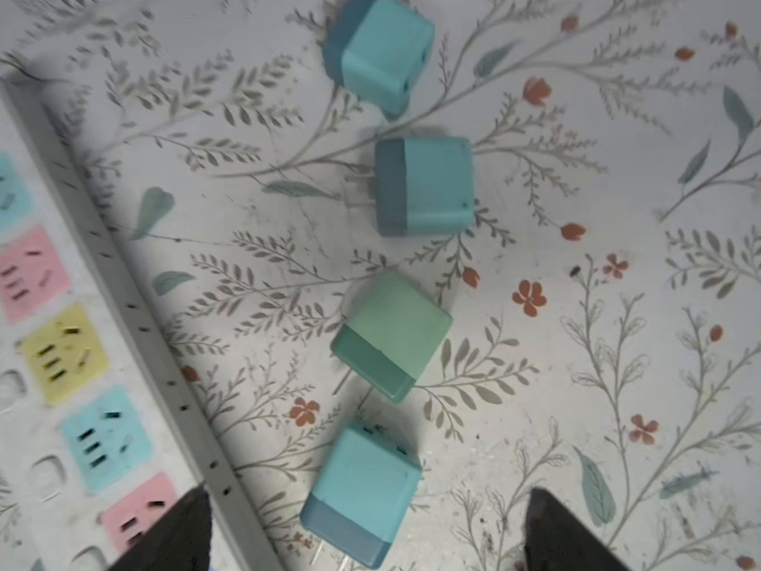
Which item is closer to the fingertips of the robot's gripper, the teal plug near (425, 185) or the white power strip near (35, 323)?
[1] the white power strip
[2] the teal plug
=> [2] the teal plug
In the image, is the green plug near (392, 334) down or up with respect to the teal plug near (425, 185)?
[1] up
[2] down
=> [2] down
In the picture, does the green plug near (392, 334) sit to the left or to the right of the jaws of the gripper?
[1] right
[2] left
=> [1] right
